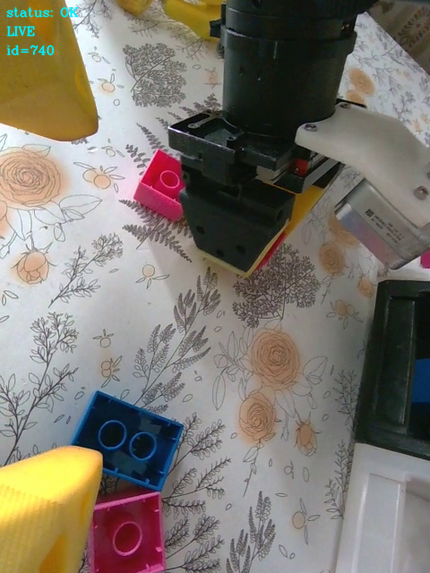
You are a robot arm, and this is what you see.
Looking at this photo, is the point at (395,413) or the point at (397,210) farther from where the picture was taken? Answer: the point at (395,413)
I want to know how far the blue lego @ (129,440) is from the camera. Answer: 16.7 centimetres
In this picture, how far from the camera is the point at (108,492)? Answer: 17.5 centimetres
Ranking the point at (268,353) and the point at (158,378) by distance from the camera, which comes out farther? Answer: the point at (268,353)
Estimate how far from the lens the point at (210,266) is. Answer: 24.1 centimetres
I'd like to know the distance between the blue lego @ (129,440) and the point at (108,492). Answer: 3.3 centimetres
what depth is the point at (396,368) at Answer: 22.9 centimetres
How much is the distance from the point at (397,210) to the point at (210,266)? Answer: 12.4 centimetres
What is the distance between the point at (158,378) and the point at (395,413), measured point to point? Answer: 14.7 centimetres
